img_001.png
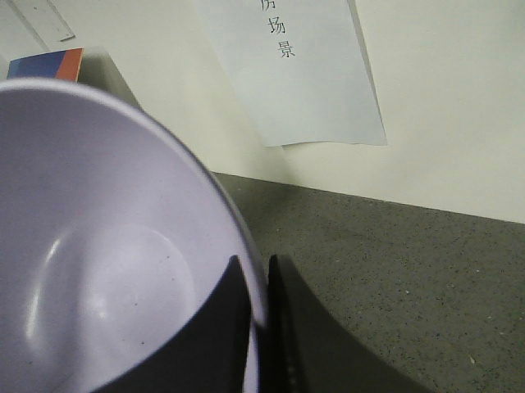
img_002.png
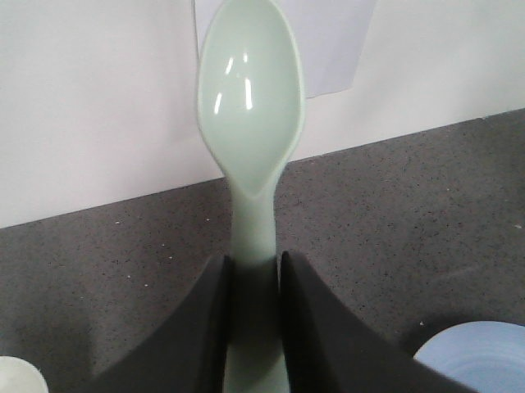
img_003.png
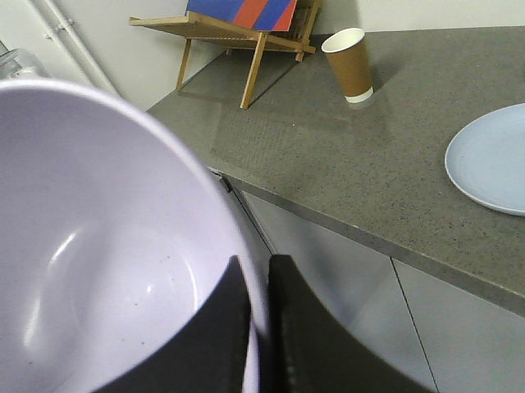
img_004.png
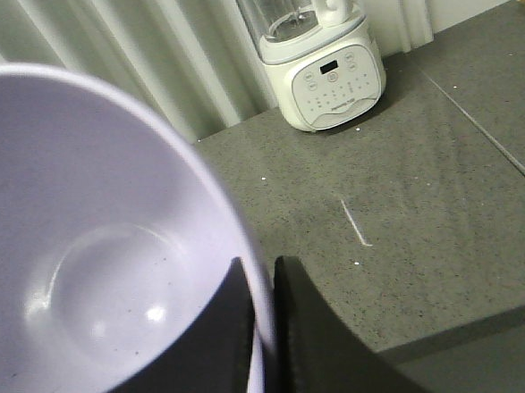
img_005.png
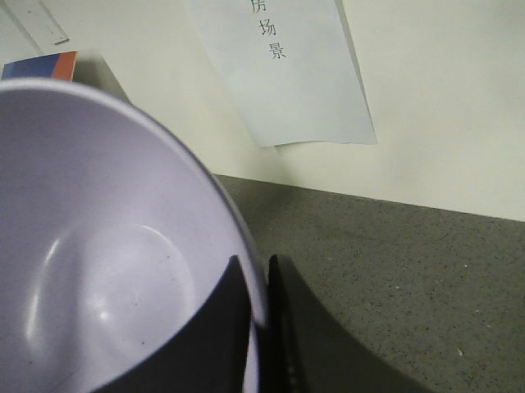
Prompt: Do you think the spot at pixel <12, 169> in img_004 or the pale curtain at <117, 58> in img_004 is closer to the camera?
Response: the spot at pixel <12, 169> in img_004

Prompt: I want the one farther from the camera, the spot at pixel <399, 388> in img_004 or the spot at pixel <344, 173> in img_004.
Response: the spot at pixel <344, 173> in img_004

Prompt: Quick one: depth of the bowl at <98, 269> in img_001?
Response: 0.160 metres

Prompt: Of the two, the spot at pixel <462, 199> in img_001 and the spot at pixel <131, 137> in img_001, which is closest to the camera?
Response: the spot at pixel <131, 137> in img_001

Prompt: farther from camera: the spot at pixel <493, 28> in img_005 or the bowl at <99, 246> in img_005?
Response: the spot at pixel <493, 28> in img_005

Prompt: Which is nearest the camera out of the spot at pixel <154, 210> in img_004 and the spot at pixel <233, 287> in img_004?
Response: the spot at pixel <233, 287> in img_004

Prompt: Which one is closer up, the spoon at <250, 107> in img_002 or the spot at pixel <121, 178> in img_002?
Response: the spoon at <250, 107> in img_002

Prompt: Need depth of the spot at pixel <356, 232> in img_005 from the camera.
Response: 0.607 metres

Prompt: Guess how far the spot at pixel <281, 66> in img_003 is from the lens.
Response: 1.193 metres

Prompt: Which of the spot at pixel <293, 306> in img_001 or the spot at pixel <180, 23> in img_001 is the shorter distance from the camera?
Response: the spot at pixel <293, 306> in img_001

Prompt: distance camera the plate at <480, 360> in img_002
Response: 0.397 metres

